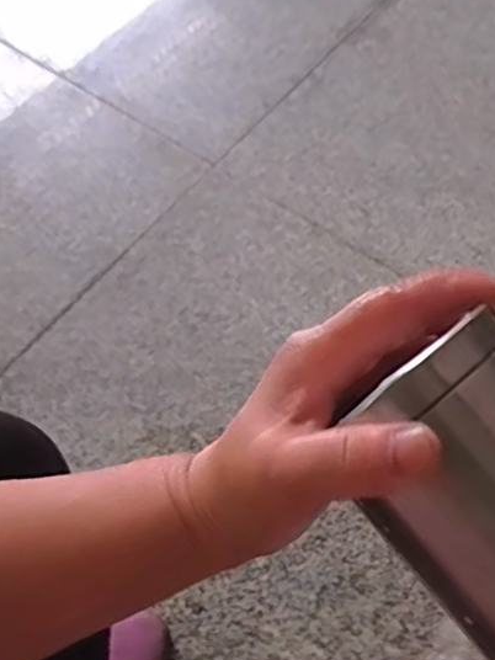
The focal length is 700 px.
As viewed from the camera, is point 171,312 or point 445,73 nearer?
point 171,312

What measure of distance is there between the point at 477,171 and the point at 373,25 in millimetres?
309

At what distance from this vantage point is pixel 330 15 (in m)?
1.115

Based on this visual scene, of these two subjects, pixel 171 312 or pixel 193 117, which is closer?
pixel 171 312

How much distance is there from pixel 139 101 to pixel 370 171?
0.340 meters

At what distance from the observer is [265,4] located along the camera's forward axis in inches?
45.85

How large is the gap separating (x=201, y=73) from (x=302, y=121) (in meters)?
0.180

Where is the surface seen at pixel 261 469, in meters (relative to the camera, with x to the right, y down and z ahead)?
(0.005, 0.043, 0.212)

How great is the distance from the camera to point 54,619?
27.0 cm

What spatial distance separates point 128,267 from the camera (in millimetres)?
901

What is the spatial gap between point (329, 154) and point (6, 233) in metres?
0.423

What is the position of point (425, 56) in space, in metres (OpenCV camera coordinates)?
(0.262, -0.386, 1.060)

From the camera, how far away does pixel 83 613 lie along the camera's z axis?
0.273m

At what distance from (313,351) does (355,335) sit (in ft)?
0.049

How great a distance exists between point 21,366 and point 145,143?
0.358 m

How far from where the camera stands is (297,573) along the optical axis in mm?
662

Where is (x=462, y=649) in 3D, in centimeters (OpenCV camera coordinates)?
(20.3, 30.4, 61.1)

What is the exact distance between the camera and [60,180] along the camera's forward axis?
0.992 meters

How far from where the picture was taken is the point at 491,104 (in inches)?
39.41

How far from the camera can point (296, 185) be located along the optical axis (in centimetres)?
96.1
